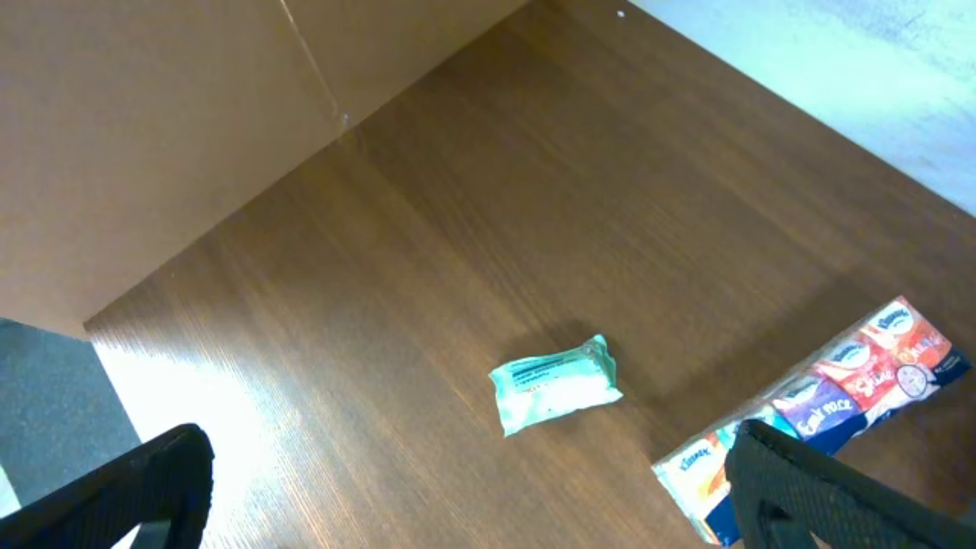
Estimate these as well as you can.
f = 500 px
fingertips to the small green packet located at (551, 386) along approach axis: 11.4 inches
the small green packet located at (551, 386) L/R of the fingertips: right
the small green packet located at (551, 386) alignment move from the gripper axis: 2.2 inches to the right / 8.5 inches down
